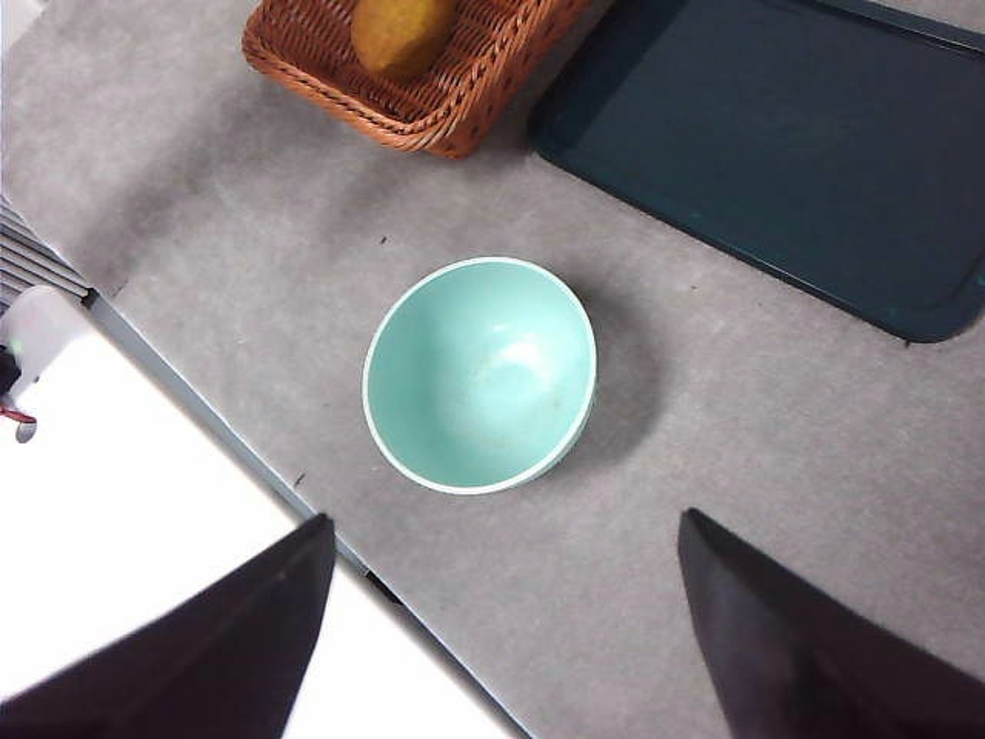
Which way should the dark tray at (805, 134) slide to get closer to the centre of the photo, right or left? left
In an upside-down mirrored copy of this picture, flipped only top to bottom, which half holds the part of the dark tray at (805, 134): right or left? right
